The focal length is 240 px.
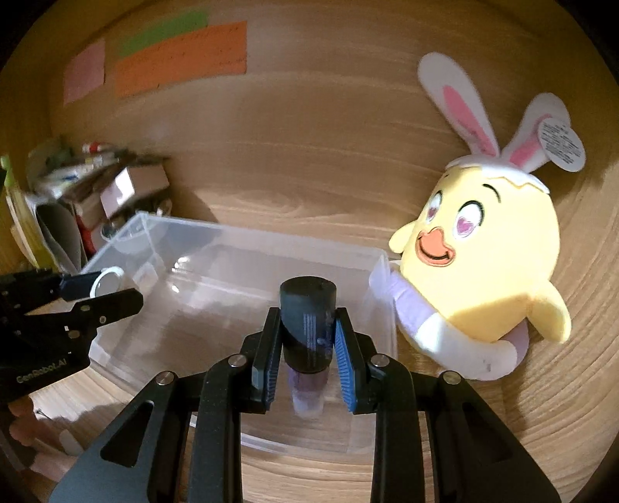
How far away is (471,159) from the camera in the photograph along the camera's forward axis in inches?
5.70

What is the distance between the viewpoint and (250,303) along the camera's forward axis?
238mm

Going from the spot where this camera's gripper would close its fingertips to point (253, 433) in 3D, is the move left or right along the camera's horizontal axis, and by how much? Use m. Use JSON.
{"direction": "left", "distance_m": 0.040}

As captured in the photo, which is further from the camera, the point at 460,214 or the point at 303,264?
the point at 303,264

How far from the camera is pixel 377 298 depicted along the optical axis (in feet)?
0.61

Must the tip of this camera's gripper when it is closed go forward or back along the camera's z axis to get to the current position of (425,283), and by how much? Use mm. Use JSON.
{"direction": "forward", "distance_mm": 28}

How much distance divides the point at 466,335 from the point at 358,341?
9.4 cm

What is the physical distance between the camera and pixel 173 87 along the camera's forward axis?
7.73 inches

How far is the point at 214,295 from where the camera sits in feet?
0.79

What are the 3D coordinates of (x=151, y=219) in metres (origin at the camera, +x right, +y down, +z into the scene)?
(-0.161, -0.039, 0.212)

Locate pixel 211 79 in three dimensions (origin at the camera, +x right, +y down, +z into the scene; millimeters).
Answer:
(-102, -192, 192)

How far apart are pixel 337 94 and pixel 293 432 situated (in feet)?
0.97

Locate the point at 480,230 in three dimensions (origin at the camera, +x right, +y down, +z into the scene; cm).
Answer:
(11.4, -1.7, 12.5)

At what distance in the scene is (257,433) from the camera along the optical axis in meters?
0.14

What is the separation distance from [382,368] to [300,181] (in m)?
0.23

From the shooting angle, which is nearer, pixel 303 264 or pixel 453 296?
pixel 453 296

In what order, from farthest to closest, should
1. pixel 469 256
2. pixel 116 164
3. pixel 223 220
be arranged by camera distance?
pixel 223 220
pixel 116 164
pixel 469 256

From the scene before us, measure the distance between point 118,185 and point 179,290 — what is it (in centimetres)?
14.9

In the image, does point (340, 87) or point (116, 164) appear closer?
point (340, 87)

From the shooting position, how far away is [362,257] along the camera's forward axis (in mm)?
204

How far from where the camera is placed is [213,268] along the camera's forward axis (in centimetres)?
24.4

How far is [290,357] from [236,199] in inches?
9.03

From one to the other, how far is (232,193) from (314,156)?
0.371 feet

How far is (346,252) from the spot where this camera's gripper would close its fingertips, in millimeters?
91

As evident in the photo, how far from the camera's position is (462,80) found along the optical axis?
12.9cm

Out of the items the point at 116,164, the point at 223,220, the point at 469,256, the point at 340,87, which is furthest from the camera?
the point at 223,220

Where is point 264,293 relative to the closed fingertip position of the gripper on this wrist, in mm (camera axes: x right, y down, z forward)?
(-44, 2, 119)
